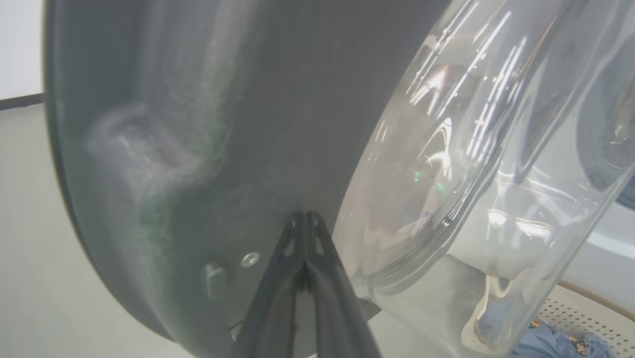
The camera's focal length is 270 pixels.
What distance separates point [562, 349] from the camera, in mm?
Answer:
433 millimeters
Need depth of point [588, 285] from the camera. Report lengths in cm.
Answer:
48.9 centimeters
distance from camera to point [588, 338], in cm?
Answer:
47.6 centimeters
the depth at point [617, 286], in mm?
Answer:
458 millimeters
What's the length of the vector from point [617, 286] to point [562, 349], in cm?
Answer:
16.0 centimeters
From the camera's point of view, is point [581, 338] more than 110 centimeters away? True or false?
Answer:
false
